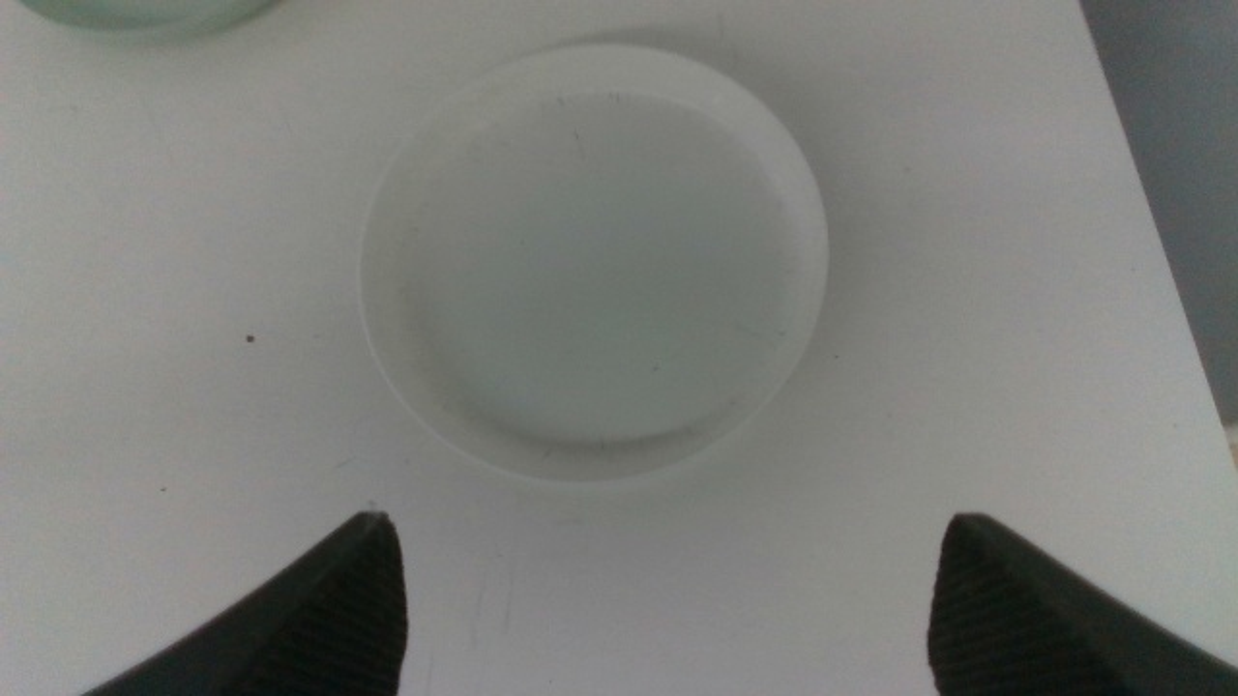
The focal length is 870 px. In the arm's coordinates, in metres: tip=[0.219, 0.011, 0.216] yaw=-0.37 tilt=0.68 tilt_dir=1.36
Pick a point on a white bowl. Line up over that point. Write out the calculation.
White bowl: pixel (594, 261)
Where the gripper would land: (709, 612)
Error right in the picture ≈ -0.045 m
Error up in the picture ≈ 0.141 m
Picture right, in the arm's axes = (cos(yaw), sin(yaw)) = (cos(-0.37), sin(-0.37)) = (0.932, -0.362)
Picture up, in the arm's axes = (-sin(yaw), cos(yaw)) = (0.362, 0.932)
Move = error right · picture right + error up · picture up = -0.045 · (0.932, -0.362) + 0.141 · (0.362, 0.932) = (0.009, 0.148) m
Goal = tip + move = (0.219, 0.011) + (0.009, 0.148) = (0.228, 0.159) m
Distance to move = √(0.009² + 0.148²) = 0.148 m
Lined up to begin with (within 0.02 m)? 0.148 ≥ 0.02, so no
